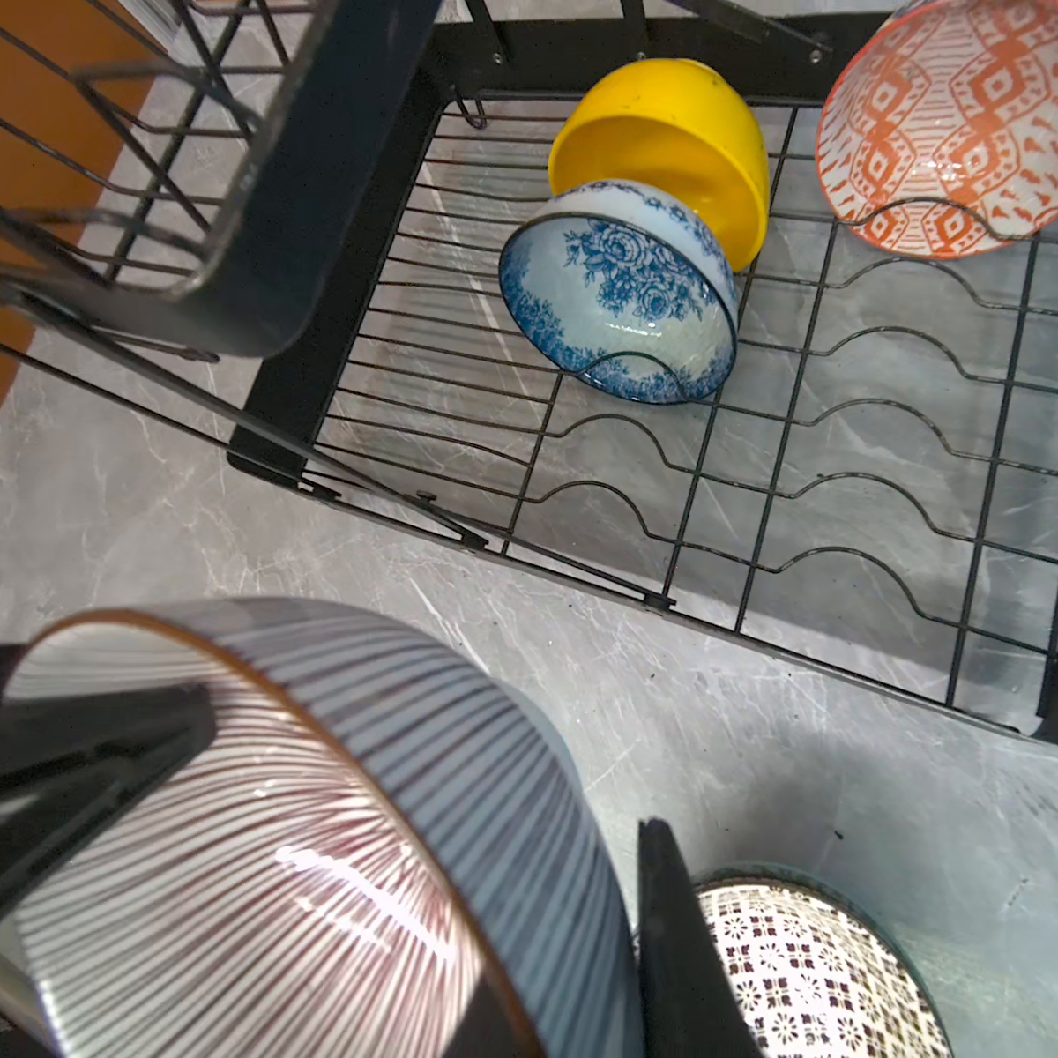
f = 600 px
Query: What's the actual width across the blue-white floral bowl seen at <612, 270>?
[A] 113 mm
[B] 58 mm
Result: A
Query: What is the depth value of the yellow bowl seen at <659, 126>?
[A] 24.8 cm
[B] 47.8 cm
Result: A
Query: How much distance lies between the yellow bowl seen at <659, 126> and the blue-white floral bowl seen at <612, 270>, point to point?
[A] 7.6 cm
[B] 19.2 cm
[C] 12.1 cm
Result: A
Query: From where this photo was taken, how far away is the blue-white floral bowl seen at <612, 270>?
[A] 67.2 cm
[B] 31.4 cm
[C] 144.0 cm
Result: B
